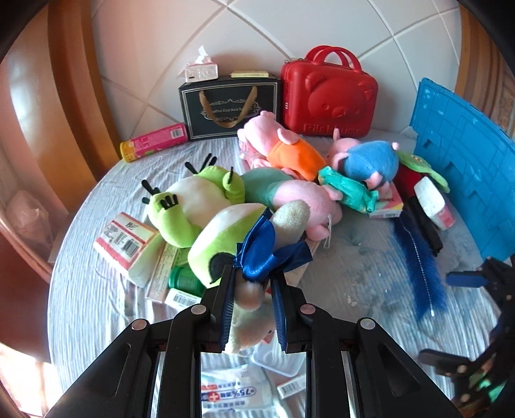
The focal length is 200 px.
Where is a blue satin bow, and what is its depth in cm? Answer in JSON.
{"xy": [254, 257], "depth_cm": 9.6}
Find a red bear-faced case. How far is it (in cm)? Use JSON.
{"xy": [326, 96], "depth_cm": 43.6}
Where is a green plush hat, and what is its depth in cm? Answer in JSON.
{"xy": [415, 163], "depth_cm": 30.7}
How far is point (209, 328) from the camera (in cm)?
7.2
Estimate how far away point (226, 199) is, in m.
0.287
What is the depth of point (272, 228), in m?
0.103
